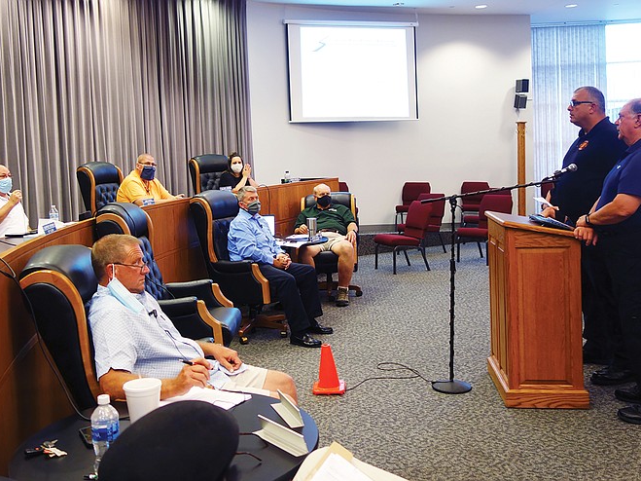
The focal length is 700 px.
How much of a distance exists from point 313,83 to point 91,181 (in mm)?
5349

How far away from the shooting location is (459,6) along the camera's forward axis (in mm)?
10860

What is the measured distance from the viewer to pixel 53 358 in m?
2.33

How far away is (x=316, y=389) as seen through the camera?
404cm

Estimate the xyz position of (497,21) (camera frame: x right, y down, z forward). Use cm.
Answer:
(299, -369, 1175)

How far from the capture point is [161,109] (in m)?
8.79

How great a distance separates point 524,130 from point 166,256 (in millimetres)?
8130

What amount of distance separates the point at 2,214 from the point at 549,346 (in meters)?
3.90

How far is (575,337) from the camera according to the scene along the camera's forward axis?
3.54 m

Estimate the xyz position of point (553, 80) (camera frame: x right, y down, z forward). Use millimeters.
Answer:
(4263, -2921, 12673)

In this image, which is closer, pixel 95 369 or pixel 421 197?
pixel 95 369

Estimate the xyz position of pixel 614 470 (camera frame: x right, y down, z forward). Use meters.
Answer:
(1.23, 0.96, 2.90)

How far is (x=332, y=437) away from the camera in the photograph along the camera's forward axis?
11.2 feet

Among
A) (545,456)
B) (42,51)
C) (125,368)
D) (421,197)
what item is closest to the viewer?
(125,368)

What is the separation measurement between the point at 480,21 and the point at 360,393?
9.25m

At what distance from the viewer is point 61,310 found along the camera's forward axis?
2259 millimetres

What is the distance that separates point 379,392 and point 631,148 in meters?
1.90

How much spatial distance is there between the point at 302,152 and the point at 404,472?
8.37 m

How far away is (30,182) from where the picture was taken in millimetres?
6674

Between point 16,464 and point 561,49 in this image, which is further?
point 561,49

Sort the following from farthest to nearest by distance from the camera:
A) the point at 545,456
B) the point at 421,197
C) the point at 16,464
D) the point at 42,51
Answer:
the point at 421,197 → the point at 42,51 → the point at 545,456 → the point at 16,464

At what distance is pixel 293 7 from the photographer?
10.7m
